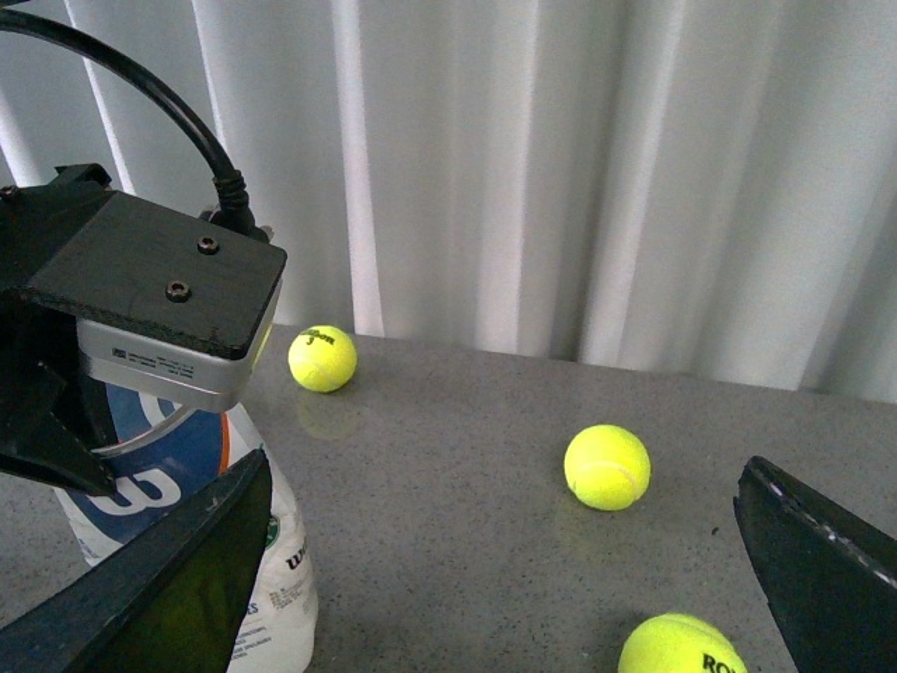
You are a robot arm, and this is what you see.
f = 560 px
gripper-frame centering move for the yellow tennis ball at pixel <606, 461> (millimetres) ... right by 112 and down by 224
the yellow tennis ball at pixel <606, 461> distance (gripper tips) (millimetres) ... 354
